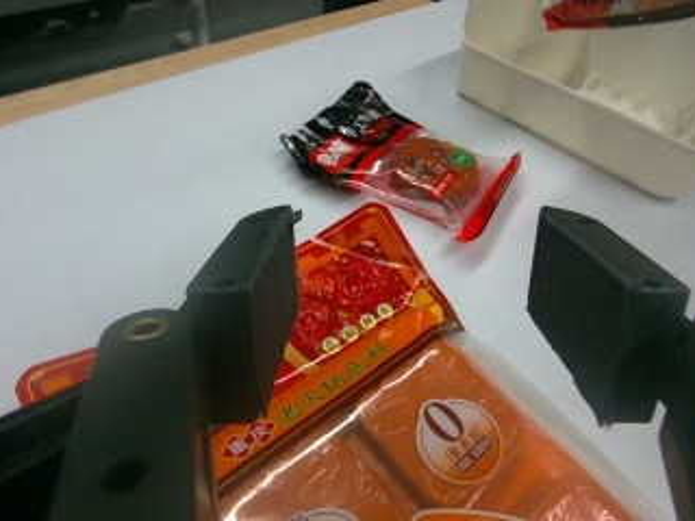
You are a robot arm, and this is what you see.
(1) Which is farther out, the spot at pixel [166, 40] or the spot at pixel [33, 98]?
1) the spot at pixel [166, 40]
2) the spot at pixel [33, 98]
Solution: 1
(2) distance from the spot at pixel [433, 31] to the spot at pixel [420, 90]?
1) 15 cm
2) 7 cm
3) 3 cm
4) 31 cm
Solution: 1
(3) How far is it from the spot at pixel [222, 107] over to the spot at pixel [250, 137]?
1) 2 cm
2) 1 cm
3) 5 cm
Solution: 3
(4) What is the distance between the camera and the spot at pixel [420, 90]?
1) 61 cm
2) 43 cm
3) 121 cm
4) 86 cm
Solution: 2
